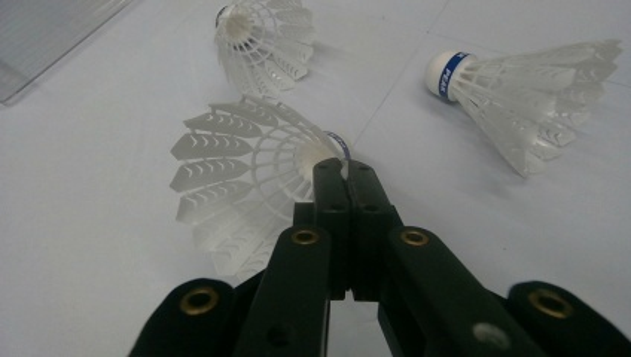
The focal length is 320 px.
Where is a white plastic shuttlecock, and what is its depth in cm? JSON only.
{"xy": [527, 94], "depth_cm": 13.2}
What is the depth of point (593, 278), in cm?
13.9
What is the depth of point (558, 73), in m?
0.125
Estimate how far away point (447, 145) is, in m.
0.178
